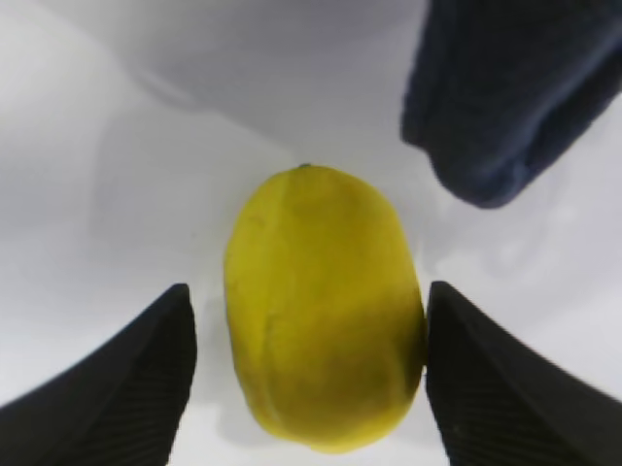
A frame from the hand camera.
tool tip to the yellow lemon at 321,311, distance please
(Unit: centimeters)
2.0 cm
